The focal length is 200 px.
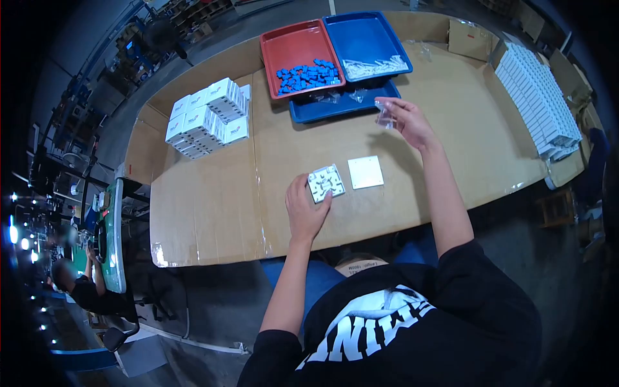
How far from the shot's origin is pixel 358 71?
540mm

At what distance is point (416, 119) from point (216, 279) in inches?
56.77

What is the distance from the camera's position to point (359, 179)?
53.5cm

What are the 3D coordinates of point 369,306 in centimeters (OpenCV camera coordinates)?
(12.7, 25.1, 40.1)

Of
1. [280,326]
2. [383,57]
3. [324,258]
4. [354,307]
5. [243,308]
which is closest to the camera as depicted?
[280,326]

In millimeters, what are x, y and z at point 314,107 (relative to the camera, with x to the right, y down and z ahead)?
(-1, -300, 605)

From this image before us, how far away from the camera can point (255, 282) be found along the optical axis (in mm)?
1160

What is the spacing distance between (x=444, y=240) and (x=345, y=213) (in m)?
0.267

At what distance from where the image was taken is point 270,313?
0.374 metres

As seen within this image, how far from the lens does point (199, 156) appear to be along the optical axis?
25.69 inches

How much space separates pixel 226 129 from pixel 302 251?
0.507 m

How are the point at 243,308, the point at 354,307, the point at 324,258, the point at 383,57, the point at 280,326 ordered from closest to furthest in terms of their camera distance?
the point at 280,326
the point at 354,307
the point at 383,57
the point at 324,258
the point at 243,308

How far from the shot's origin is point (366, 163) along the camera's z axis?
0.539m

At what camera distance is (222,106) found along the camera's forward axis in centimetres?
56.4

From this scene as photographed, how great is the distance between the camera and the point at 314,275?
571 mm

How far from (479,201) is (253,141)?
759 millimetres

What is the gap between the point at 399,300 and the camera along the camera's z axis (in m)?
0.364

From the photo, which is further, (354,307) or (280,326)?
(354,307)

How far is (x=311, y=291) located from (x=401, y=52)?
83.3 cm

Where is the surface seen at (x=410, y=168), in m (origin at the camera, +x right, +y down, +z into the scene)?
(0.272, -0.086, 0.513)

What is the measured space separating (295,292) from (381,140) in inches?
18.66

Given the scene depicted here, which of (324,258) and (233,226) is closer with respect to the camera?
(233,226)
